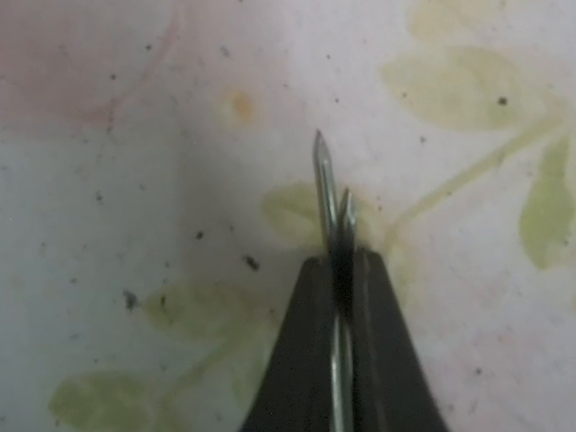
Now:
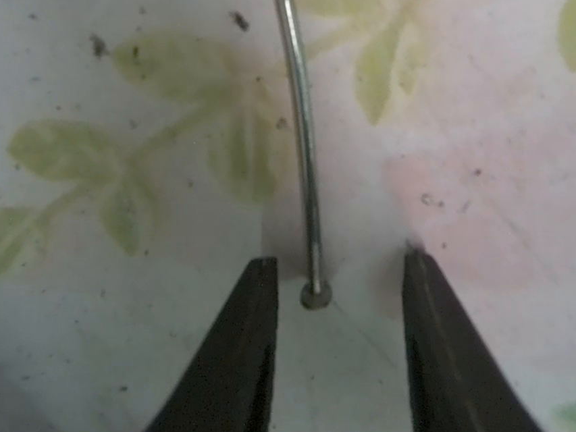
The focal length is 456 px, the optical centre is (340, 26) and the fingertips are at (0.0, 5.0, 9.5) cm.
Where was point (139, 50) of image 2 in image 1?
[166, 299]
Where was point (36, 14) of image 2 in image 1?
[76, 278]
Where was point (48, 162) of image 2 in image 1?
[86, 414]
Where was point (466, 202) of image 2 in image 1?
[473, 402]
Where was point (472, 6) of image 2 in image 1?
[444, 225]
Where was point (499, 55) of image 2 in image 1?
[475, 264]
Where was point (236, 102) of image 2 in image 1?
[253, 335]
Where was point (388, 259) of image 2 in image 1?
out of view
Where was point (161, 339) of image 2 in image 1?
out of view
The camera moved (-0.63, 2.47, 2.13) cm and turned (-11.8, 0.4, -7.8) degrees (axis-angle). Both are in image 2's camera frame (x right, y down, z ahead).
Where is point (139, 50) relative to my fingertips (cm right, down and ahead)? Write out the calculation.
Same point in image 1: (166, 299)
Lens distortion: small, but non-square pixels can throw off triangulation
Depth: about 8.8 cm
Right of the camera = (x - centre x) * depth / focal length = (139 - 340) * 8.8 / 456 = -3.9 cm
Down from the camera = (y - centre y) * depth / focal length = (50 - 26) * 8.8 / 456 = 0.5 cm
From the fingertips = (right, down, depth) - fingertips = (-3.9, 0.5, 8.8) - (0.0, 5.0, 9.5) = (-3.9, -4.5, -0.7) cm
Between the fingers? no
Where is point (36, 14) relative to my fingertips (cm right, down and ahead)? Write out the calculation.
Same point in image 1: (76, 278)
Lens distortion: small, but non-square pixels can throw off triangulation
Depth: about 8.8 cm
Right of the camera = (x - centre x) * depth / focal length = (36 - 340) * 8.8 / 456 = -5.9 cm
Down from the camera = (y - centre y) * depth / focal length = (14 - 26) * 8.8 / 456 = -0.2 cm
From the fingertips = (right, down, depth) - fingertips = (-5.9, -0.2, 8.8) - (0.0, 5.0, 9.5) = (-5.9, -5.2, -0.7) cm
Between the fingers? no
